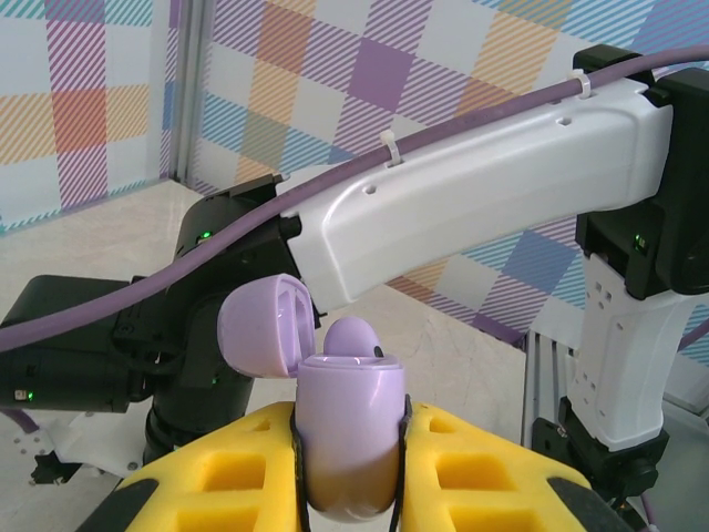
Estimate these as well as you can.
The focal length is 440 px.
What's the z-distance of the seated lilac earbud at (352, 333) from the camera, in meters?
Maybe 0.092 m.
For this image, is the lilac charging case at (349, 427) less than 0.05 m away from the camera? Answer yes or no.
no
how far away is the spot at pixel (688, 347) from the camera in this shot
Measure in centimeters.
It's about 65.9 cm away.
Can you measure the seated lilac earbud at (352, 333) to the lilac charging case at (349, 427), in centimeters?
It's about 2.4 cm.
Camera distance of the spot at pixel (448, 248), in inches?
8.4 in, roughly.
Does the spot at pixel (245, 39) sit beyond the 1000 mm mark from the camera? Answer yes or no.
no
